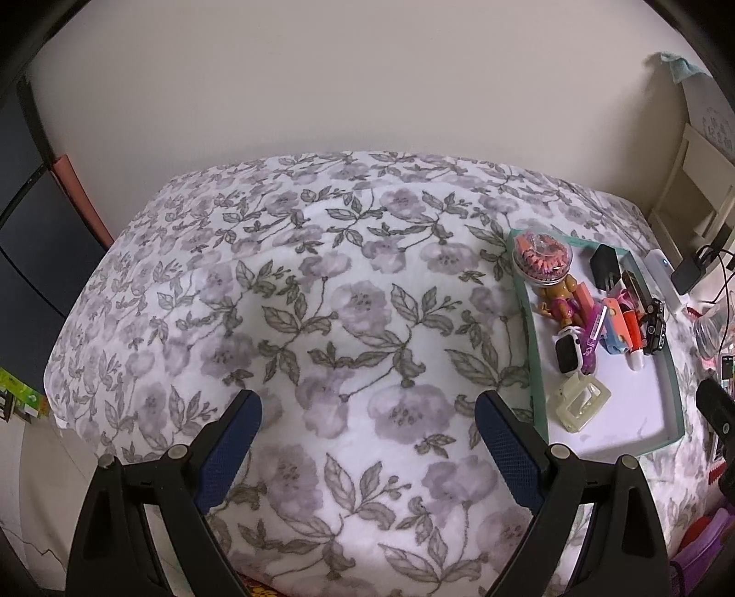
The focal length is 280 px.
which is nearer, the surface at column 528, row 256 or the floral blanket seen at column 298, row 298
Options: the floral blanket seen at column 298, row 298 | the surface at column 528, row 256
the surface at column 528, row 256
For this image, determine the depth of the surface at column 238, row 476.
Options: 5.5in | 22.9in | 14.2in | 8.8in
8.8in
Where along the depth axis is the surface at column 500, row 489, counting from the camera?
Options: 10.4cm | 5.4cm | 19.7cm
19.7cm
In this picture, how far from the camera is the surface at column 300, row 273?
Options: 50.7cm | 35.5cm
35.5cm
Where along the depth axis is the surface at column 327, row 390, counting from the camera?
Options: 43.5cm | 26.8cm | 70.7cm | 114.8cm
26.8cm
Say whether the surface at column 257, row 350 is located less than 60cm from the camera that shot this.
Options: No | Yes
Yes
